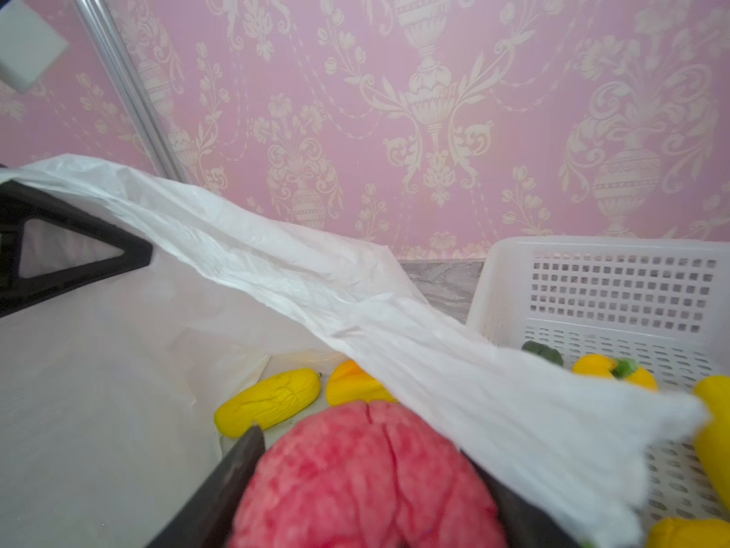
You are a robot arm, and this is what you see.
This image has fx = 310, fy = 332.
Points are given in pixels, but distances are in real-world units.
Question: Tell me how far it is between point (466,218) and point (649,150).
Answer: 26.6 centimetres

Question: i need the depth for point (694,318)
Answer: 33.3 centimetres

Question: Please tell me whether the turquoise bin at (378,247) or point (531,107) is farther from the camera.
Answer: no turquoise bin in this image

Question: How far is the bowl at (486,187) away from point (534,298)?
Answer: bowl not found

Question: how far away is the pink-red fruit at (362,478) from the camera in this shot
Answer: 6.4 centimetres

